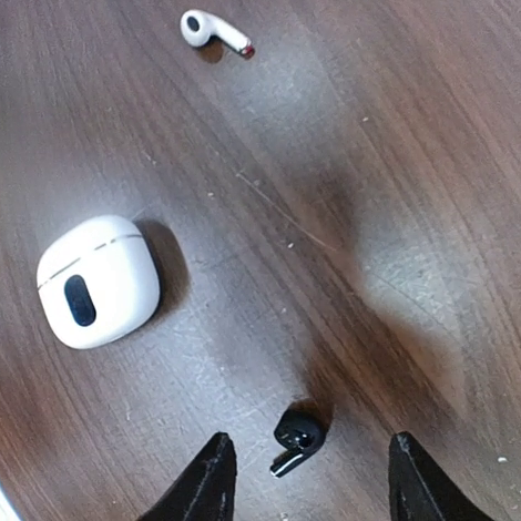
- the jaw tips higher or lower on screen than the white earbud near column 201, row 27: lower
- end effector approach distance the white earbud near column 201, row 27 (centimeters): 9
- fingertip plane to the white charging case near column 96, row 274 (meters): 0.04
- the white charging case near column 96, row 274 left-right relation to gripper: left
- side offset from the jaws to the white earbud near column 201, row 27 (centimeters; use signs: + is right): -4
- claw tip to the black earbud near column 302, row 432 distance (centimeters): 3
